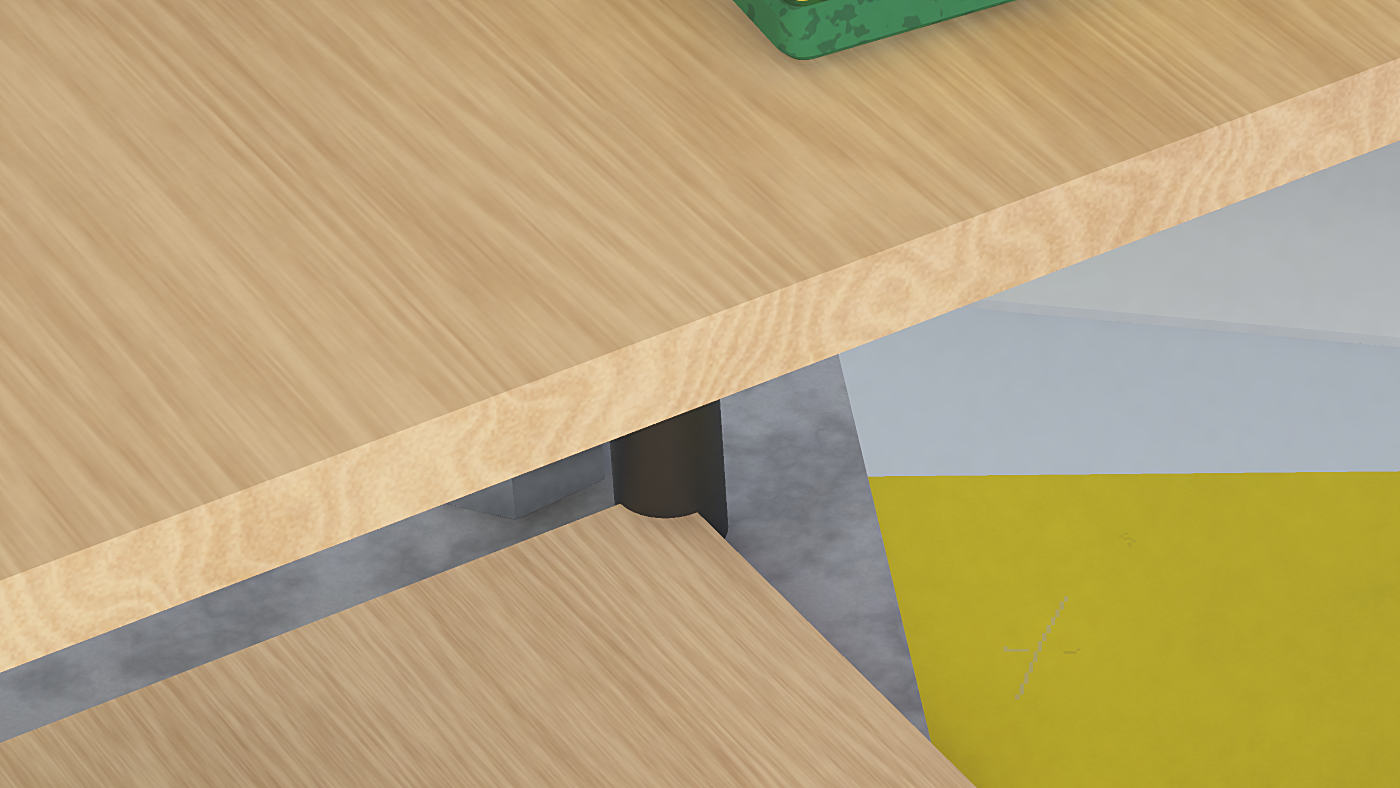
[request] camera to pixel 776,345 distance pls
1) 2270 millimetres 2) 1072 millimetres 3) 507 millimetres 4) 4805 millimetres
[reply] 3) 507 millimetres
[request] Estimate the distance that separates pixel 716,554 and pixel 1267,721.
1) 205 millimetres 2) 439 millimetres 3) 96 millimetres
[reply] 3) 96 millimetres
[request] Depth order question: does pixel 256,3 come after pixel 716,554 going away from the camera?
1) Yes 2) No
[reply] 2) No
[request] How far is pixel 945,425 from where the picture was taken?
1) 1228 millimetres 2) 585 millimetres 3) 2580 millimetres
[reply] 3) 2580 millimetres
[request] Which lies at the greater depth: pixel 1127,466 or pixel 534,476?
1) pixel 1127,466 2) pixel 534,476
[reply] 1) pixel 1127,466
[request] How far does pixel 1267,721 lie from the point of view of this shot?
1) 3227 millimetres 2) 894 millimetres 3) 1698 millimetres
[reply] 2) 894 millimetres
